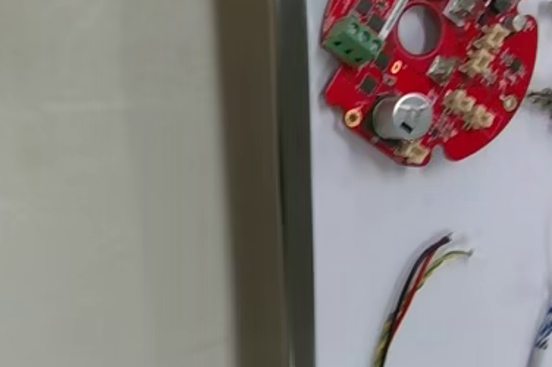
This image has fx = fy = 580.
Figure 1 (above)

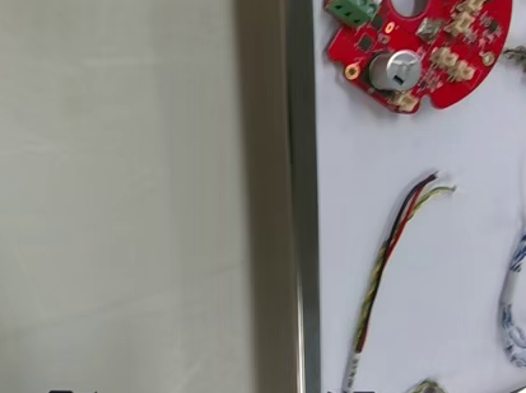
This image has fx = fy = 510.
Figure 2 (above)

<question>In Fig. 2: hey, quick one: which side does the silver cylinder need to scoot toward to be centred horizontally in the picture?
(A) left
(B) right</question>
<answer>(A)</answer>
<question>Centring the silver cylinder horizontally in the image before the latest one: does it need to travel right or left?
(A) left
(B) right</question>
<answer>(A)</answer>
